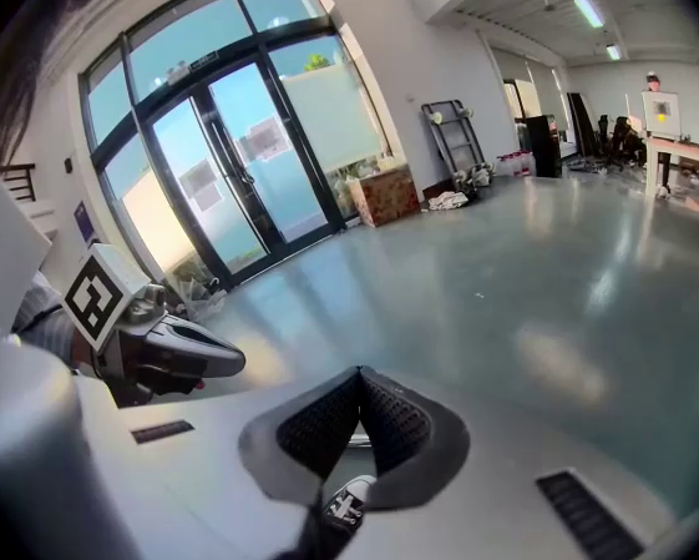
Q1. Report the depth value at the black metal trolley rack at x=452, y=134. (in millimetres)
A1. approximately 1707 mm

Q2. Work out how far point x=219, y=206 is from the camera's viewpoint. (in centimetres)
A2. approximately 183.2 cm

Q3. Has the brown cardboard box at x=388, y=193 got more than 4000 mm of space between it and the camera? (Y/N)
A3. N

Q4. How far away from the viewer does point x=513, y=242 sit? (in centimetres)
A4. approximately 75.6 cm

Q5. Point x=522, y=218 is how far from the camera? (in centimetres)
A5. approximately 89.3 cm

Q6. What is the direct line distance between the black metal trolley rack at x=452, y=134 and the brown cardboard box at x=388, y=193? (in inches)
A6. approximately 47.6 in

